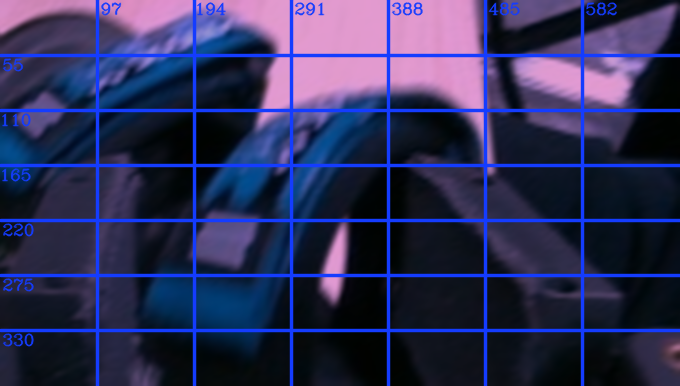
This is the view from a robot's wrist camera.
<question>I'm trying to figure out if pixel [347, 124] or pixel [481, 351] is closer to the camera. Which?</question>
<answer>Pixel [481, 351]</answer>
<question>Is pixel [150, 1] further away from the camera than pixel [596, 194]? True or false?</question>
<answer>False</answer>
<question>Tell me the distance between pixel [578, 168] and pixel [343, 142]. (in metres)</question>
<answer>0.292 meters</answer>
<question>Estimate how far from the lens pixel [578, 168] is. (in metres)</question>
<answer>0.381 meters</answer>
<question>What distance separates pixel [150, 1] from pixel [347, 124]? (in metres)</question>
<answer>0.187 meters</answer>
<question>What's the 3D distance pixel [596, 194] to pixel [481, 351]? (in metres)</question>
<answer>0.302 meters</answer>
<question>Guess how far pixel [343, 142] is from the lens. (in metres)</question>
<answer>0.108 meters</answer>
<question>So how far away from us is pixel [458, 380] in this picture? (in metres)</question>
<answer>0.091 meters</answer>
